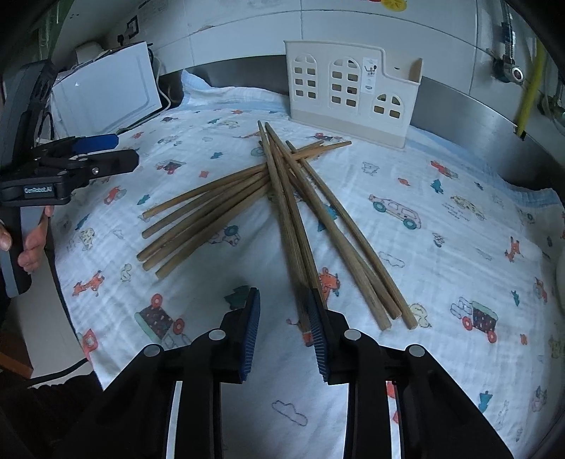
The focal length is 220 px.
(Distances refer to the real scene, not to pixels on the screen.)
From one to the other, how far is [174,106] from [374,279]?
0.704 m

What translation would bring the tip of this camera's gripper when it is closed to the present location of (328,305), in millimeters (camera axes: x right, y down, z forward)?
(29, 5, 3)

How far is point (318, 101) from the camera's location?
269mm

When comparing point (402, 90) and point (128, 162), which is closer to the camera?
point (128, 162)

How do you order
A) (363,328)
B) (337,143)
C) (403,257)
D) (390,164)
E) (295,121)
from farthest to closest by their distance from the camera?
(295,121)
(337,143)
(390,164)
(403,257)
(363,328)

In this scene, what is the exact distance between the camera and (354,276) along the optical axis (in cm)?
14.4

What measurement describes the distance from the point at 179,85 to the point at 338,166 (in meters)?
0.600

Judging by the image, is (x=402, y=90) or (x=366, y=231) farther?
(x=402, y=90)

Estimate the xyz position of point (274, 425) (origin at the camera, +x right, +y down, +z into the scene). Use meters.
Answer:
(-0.004, 0.101, 0.087)

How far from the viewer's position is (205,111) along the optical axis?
409mm

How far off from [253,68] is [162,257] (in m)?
0.442

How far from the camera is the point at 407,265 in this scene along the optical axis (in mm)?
146

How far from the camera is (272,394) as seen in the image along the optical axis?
9.9cm

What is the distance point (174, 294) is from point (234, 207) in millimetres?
91

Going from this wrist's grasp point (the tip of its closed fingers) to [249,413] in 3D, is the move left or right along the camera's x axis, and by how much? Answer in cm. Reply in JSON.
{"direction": "left", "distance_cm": 1.9}

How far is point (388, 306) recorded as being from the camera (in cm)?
12.5

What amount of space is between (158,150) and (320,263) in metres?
0.320

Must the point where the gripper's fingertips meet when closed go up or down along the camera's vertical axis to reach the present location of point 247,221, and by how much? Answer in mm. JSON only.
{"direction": "up", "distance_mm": 52}

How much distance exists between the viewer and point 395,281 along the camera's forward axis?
0.456 ft

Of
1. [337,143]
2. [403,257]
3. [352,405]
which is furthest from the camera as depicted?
[337,143]

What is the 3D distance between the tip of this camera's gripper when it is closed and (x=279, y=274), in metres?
0.023

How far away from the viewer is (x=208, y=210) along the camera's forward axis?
7.51 inches

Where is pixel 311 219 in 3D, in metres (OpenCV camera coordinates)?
(0.024, -0.017, 0.177)

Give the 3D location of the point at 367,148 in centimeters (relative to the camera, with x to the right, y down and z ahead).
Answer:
(11.4, -12.1, 25.5)

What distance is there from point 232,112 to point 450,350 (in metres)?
0.480

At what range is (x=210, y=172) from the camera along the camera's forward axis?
23.4 centimetres

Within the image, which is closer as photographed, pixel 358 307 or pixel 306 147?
pixel 358 307
